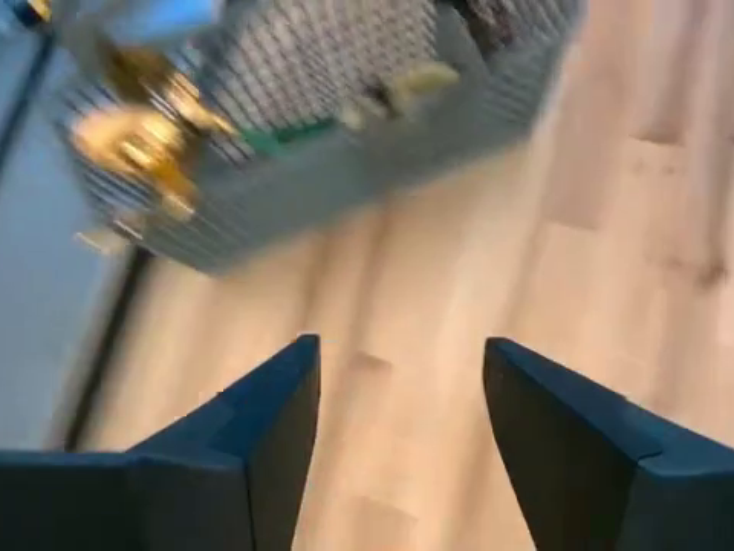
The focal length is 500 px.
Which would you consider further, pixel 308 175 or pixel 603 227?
pixel 603 227

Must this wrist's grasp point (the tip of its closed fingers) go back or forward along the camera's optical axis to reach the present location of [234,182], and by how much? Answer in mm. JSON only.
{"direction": "forward", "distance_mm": 175}

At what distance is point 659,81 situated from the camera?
15.94 inches

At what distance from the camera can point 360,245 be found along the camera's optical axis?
409 mm

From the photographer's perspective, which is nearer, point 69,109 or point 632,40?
point 69,109

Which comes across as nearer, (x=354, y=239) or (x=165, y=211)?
(x=165, y=211)

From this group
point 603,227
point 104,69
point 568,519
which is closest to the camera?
point 568,519

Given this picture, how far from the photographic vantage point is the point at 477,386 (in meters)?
0.371

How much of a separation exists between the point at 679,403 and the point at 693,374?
23mm

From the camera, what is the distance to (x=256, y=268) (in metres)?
0.417

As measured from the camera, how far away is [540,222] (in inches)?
15.46

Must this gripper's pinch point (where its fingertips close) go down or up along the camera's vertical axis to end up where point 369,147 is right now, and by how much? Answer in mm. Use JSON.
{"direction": "up", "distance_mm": 98}

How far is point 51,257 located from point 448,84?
1.343 metres

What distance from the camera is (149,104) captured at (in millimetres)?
283

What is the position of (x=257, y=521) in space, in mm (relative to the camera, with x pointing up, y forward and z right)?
(-34, 67, -15)

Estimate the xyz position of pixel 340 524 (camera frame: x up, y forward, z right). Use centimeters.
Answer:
(-18.4, 36.2, -2.0)

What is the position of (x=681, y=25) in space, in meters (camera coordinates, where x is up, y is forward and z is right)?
(0.205, 0.414, 0.258)

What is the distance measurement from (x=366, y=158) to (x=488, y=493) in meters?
0.249

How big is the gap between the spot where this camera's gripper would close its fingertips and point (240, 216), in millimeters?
242

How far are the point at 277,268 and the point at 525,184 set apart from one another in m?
0.213

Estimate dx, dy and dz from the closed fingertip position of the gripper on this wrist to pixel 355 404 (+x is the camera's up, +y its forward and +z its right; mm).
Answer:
(-80, 271, -16)

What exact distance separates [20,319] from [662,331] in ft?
4.697

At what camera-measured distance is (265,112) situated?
33.3cm

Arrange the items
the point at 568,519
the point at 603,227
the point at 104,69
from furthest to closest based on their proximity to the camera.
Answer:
1. the point at 603,227
2. the point at 104,69
3. the point at 568,519

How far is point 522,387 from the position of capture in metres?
0.085

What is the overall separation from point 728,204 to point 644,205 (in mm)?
58

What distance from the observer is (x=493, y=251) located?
393 millimetres
